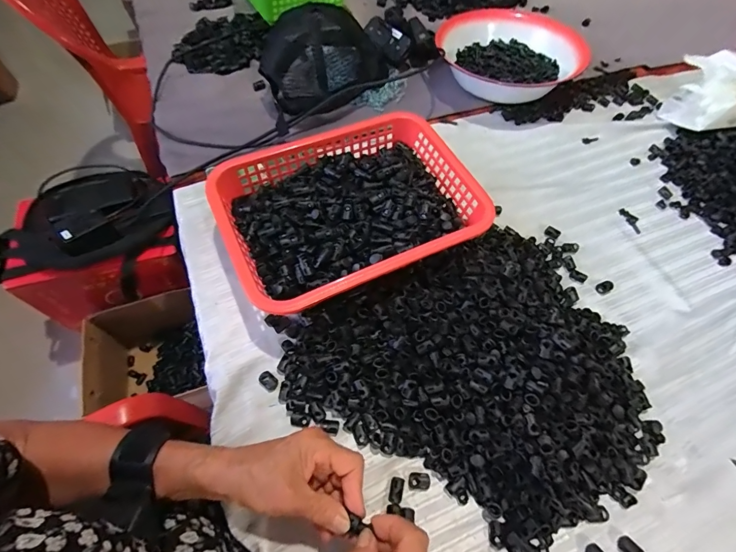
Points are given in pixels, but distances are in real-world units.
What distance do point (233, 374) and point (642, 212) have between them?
60.8cm

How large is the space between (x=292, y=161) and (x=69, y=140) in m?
1.082

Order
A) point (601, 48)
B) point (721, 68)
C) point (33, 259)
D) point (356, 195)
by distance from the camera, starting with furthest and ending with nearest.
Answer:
1. point (601, 48)
2. point (33, 259)
3. point (721, 68)
4. point (356, 195)

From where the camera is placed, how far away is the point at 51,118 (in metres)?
1.155

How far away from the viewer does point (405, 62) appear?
0.684 m

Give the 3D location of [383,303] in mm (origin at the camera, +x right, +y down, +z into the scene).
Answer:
(19, 32, 440)

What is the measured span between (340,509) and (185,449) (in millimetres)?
134

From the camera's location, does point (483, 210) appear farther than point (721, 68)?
No

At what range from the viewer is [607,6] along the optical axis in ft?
2.831

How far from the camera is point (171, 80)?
616 mm

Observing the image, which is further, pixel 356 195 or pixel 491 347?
pixel 356 195

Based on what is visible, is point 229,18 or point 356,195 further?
point 229,18

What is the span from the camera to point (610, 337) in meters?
0.437

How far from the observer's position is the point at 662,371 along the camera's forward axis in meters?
0.430

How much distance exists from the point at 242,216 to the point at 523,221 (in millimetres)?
378

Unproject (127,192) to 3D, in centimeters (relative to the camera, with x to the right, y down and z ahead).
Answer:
(-47.7, -16.6, 75.6)

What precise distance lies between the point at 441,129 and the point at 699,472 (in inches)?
21.59

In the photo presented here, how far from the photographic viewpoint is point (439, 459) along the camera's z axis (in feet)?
1.214

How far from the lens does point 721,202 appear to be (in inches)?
21.76

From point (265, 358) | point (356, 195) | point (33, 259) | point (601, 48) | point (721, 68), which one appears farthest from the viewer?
point (601, 48)

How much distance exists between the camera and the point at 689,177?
0.580 m

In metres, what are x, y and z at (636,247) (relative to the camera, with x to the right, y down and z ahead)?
(0.376, -0.040, 0.524)

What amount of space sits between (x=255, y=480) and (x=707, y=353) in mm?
517
